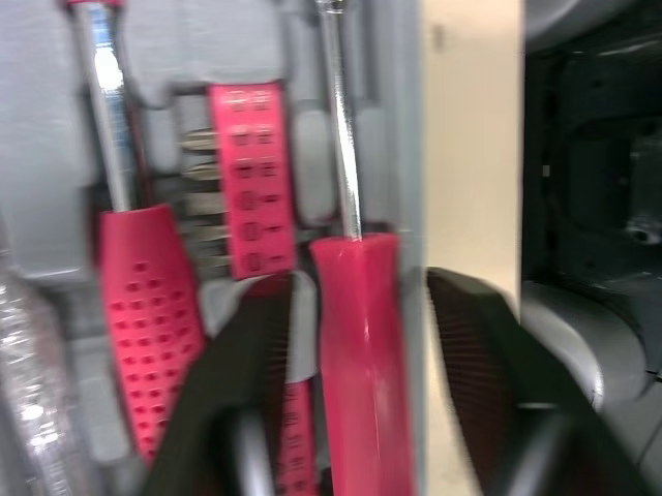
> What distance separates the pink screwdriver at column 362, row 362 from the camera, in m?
0.095
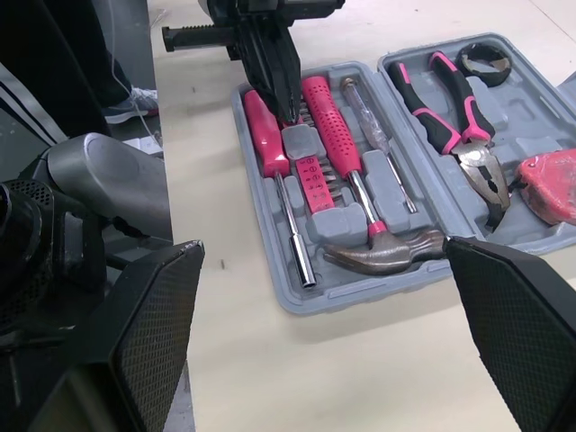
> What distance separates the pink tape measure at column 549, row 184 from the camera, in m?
0.232
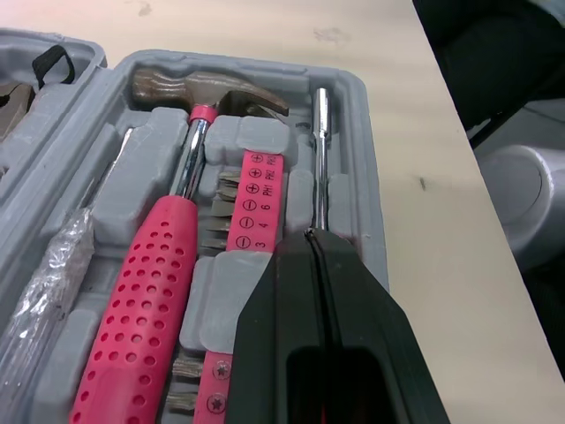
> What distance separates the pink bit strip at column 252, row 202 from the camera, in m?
0.115
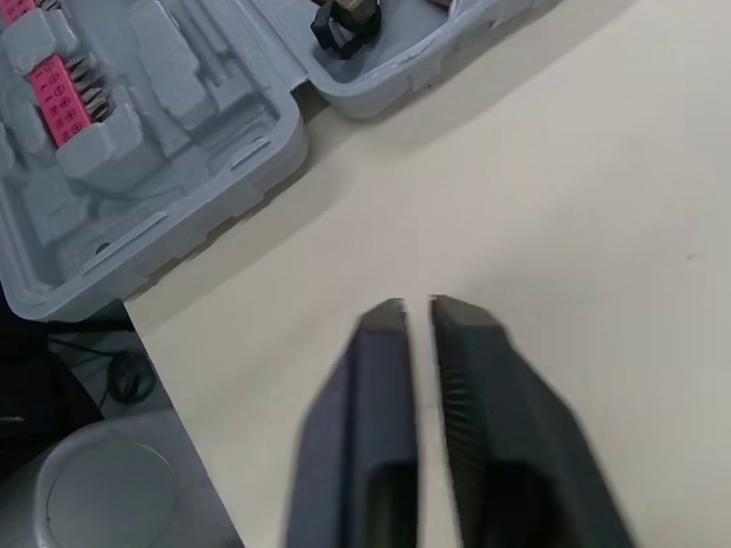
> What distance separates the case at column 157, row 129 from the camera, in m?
0.189
